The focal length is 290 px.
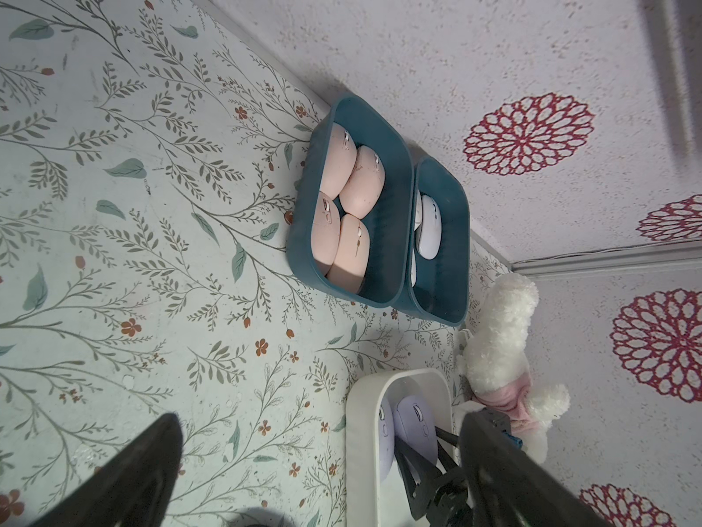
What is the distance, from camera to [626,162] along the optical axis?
521 mm

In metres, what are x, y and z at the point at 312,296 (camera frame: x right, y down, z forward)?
(-0.051, 0.039, 0.371)

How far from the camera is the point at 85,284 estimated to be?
8.68 inches

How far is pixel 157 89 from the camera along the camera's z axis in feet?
0.906

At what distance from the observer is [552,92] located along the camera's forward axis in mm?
424

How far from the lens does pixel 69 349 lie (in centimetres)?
20.9

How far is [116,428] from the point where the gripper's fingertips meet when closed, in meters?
0.234

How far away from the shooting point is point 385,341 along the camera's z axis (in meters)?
0.454

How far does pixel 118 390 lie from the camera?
0.742ft

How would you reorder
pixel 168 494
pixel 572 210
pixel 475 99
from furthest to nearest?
pixel 572 210
pixel 475 99
pixel 168 494

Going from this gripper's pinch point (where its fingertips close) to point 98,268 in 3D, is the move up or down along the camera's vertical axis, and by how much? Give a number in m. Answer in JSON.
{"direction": "up", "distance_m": 0.045}

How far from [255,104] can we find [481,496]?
1.292ft

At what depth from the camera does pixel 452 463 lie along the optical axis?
408 millimetres

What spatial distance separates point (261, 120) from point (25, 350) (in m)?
0.305

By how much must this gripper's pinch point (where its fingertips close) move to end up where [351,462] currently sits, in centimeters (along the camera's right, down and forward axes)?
(0.8, 18.1, 27.4)

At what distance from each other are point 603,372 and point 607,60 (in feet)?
2.066

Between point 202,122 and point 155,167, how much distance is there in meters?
0.073

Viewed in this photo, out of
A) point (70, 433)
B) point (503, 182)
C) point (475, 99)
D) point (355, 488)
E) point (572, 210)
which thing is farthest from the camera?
point (572, 210)

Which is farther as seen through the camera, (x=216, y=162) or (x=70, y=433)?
(x=216, y=162)

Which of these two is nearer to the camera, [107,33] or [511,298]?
[107,33]

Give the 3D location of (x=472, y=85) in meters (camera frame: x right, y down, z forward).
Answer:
(0.168, -0.233, 0.425)

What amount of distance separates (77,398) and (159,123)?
23.8 centimetres

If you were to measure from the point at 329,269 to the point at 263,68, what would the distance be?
25.7 centimetres

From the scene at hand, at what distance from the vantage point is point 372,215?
1.523 ft

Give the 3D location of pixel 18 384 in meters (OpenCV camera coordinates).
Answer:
(-0.237, 0.081, 0.188)

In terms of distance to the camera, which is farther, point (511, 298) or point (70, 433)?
point (511, 298)

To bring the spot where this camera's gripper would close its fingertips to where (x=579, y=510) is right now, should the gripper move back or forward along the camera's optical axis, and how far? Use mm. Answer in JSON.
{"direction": "back", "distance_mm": 33}
